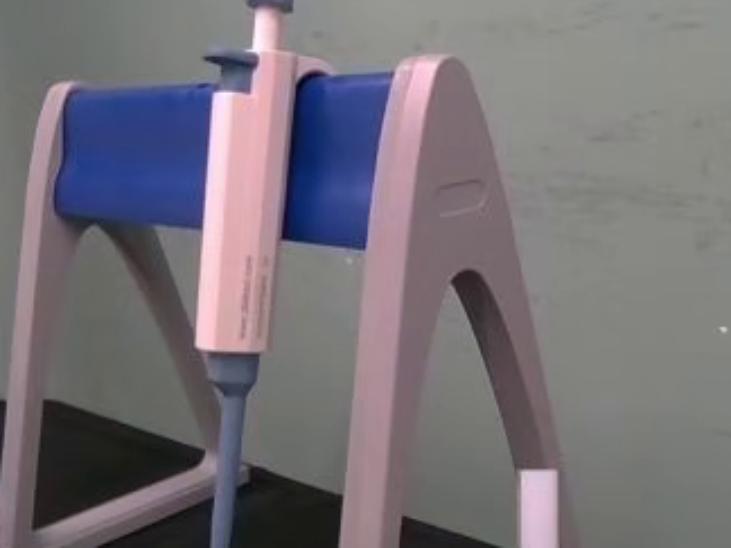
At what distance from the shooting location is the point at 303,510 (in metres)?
0.568

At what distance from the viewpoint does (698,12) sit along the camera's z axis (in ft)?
2.042

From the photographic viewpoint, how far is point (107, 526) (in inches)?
21.88

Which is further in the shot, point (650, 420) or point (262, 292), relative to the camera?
point (650, 420)

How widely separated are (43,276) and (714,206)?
1.501 ft

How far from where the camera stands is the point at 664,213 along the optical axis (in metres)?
0.671

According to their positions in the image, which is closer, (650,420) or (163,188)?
(163,188)

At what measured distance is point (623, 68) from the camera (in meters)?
0.671

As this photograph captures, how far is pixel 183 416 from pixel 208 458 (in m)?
0.578

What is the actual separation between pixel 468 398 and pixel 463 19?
0.344 metres

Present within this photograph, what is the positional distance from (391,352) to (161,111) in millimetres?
201

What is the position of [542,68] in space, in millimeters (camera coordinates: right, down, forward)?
(145, -168, 720)

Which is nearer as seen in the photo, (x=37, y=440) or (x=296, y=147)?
(x=296, y=147)

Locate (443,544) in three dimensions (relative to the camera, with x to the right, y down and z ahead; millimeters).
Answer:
(45, 157, 507)

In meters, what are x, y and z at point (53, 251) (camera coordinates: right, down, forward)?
(-0.170, -0.012, 0.517)

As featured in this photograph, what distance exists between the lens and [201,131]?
0.425 m

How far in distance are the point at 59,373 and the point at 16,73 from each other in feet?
1.437

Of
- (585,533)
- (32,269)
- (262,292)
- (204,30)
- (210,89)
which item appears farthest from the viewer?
(204,30)

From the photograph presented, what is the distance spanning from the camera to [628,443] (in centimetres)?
73.7

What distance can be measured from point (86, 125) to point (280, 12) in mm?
176

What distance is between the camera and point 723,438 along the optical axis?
2.218 feet

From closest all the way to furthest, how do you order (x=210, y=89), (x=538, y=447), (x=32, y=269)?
(x=538, y=447)
(x=210, y=89)
(x=32, y=269)

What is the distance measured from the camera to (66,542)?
0.540 meters
